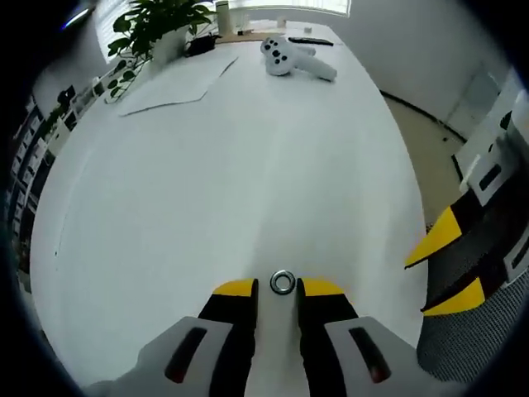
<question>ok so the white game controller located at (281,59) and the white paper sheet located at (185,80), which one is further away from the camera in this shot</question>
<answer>The white paper sheet</answer>
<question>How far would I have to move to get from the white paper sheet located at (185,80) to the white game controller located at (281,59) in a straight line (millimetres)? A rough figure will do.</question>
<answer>216 millimetres</answer>
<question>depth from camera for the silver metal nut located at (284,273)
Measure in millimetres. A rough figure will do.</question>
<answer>130 millimetres</answer>
